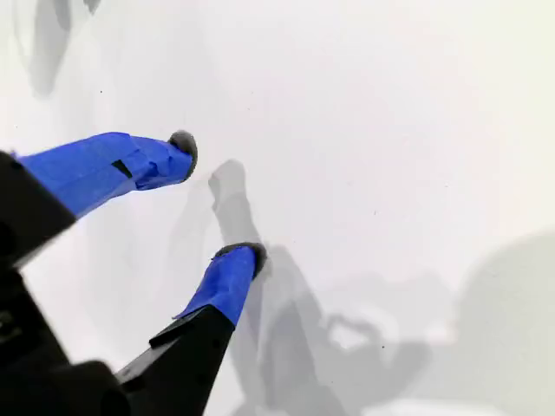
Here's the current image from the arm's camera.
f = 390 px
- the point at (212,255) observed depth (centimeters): 18
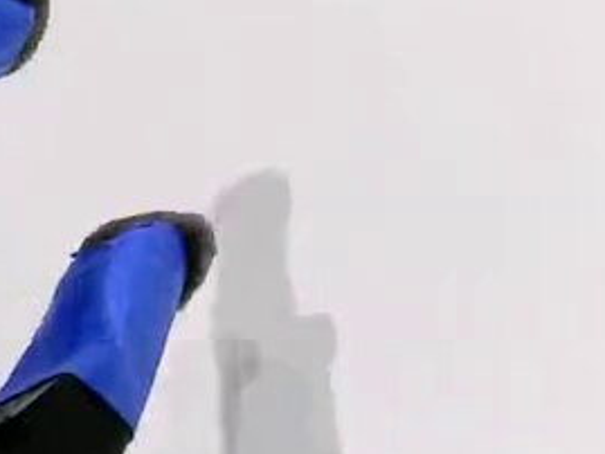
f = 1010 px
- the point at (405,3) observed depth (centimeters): 15
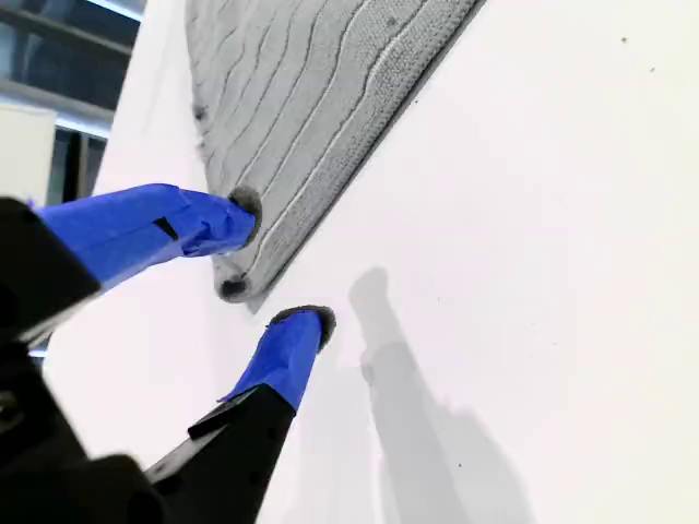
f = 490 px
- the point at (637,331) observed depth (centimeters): 9
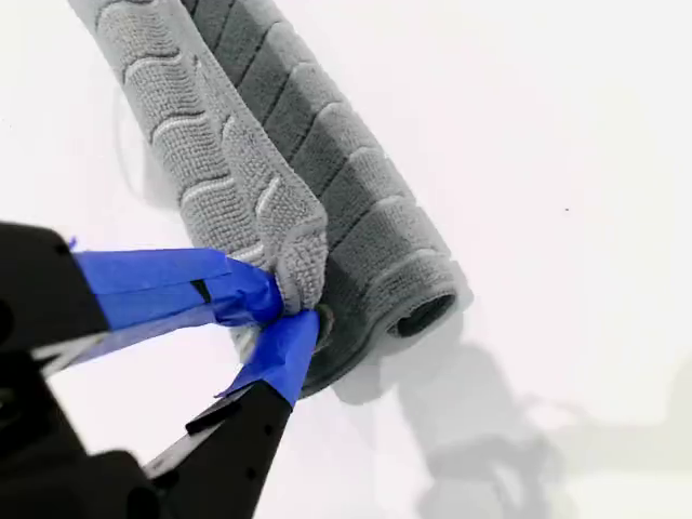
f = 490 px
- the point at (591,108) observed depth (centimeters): 15
